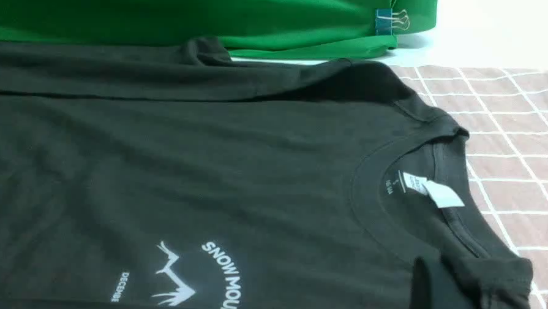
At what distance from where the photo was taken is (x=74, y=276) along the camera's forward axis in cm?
35.1

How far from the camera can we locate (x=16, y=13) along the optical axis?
2.191 feet

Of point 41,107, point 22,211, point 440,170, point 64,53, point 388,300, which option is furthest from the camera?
point 64,53

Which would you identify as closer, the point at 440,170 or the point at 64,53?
the point at 440,170

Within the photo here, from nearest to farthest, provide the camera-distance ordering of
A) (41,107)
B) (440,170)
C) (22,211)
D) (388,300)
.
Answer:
(388,300) → (22,211) → (440,170) → (41,107)

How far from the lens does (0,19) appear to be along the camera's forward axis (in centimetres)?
67.3

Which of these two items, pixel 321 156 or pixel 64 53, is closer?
pixel 321 156

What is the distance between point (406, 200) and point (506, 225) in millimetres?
73

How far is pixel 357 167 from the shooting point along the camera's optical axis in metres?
0.458

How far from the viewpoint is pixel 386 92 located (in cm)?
55.1

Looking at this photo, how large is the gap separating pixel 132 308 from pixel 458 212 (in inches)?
9.33

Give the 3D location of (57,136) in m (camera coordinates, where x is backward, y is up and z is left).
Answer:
(-0.493, 0.016, 0.188)

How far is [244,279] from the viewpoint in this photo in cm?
35.0

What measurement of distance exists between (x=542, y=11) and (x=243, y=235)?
678mm

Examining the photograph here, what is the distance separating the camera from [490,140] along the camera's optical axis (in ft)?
1.643

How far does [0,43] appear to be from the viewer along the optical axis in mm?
672

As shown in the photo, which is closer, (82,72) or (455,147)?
(455,147)

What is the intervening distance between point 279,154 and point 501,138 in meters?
0.206

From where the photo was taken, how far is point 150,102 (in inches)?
21.85

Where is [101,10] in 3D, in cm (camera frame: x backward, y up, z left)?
(-65.9, 16.8, 20.1)

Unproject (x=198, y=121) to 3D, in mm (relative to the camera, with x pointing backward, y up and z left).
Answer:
(-523, 31, 71)

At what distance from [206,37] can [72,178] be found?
0.291m

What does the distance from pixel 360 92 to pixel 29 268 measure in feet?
1.121
